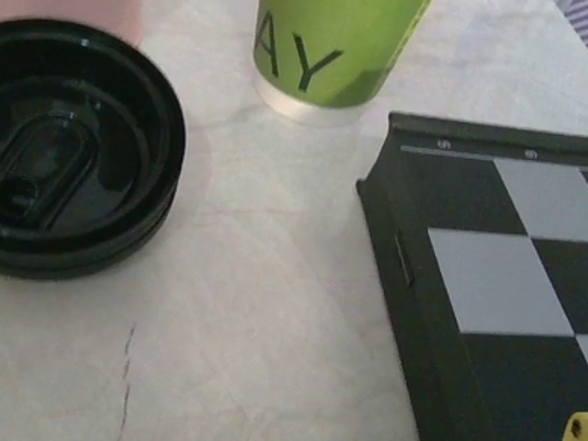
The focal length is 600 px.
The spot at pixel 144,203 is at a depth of 0.188m.
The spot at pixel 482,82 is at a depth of 0.359m.
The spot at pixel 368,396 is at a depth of 0.205m.
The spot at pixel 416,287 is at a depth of 0.208m.
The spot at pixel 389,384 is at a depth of 0.210m.
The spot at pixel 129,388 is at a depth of 0.184m.
